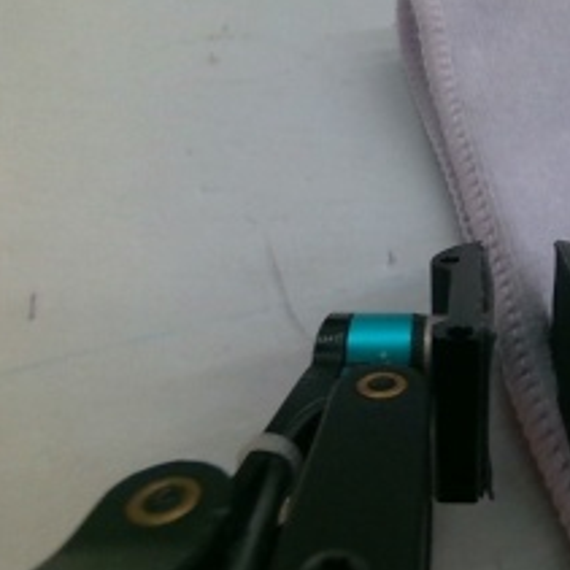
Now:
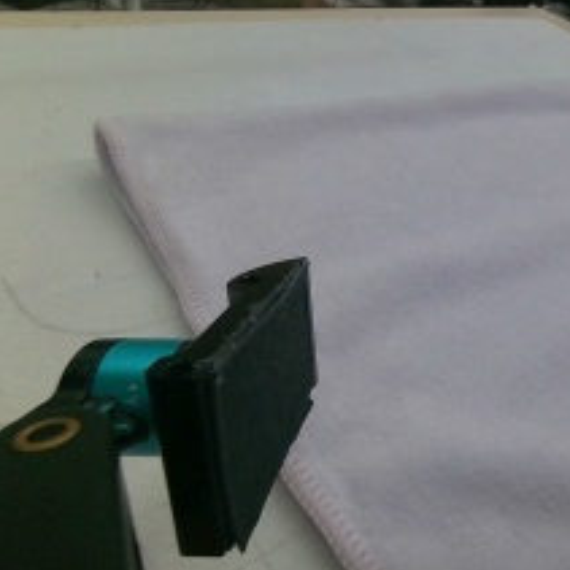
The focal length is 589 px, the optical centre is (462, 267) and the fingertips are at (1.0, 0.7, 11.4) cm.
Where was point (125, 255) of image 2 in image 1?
[428, 222]
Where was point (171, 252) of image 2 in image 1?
[488, 233]
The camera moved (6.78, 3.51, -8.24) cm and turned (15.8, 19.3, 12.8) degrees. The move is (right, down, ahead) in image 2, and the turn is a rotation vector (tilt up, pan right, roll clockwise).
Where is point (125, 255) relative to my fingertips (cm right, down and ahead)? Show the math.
In image 1: (428, 222)
Lens distortion: small
Without the rotation = (428, 222) rotated by (-15.8, -19.3, -12.8) degrees = (223, 423)
Parallax in y = 423 − 255 = 168 px
Pixels from centre = 423 − 267 = 156 px
Depth = (focal length × move down − pixels from centre × move ahead) ÷ parallax = (589 × 3.51 − 156 × (-8.24)) ÷ 168 = (2067.39 − (-1285.44)) ÷ 168 = 3352.83 ÷ 168 = 20.0 cm
Right of the camera = (x − centre x) × depth ÷ focal length = (125 − 462) × 20.0 ÷ 589 = -11.4 cm
Down from the camera = (y − centre y) × depth ÷ focal length = (255 − 267) × 20.0 ÷ 589 = -0.4 cm
From the fingertips = (right, down, depth) − fingertips = (-11.4, -0.4, 20.0) − (1.0, 0.7, 11.4) = (-12.4, -1.1, 8.6) cm
If I closed now, would that point be between the fingertips? no
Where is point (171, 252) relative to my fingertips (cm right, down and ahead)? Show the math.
In image 1: (488, 233)
Lens distortion: small
Without the rotation = (488, 233) rotated by (-15.8, -19.3, -12.8) degrees = (293, 418)
Parallax in y = 418 − 252 = 166 px
Pixels from centre = 418 − 267 = 151 px
Depth = (focal length × move down − pixels from centre × move ahead) ÷ parallax = (589 × 3.51 − 151 × (-8.24)) ÷ 166 = (2067.39 − (-1244.24)) ÷ 166 = 3311.63 ÷ 166 = 19.9 cm
Right of the camera = (x − centre x) × depth ÷ focal length = (171 − 462) × 19.9 ÷ 589 = -9.8 cm
Down from the camera = (y − centre y) × depth ÷ focal length = (252 − 267) × 19.9 ÷ 589 = -0.5 cm
From the fingertips = (right, down, depth) − fingertips = (-9.8, -0.5, 19.9) − (1.0, 0.7, 11.4) = (-10.8, -1.2, 8.5) cm
If I closed now, would that point be between the fingertips? no
